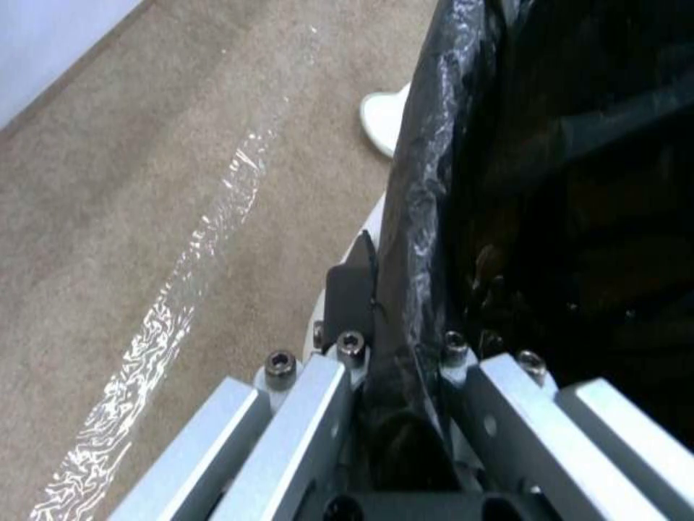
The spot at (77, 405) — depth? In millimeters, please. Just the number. 351
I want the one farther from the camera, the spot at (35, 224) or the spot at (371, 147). spot at (371, 147)
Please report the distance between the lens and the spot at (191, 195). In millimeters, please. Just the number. 462
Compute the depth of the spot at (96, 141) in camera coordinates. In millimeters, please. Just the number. 452
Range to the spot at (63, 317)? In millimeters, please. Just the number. 376
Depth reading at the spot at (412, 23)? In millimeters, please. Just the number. 696
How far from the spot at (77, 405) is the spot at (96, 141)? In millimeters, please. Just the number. 252
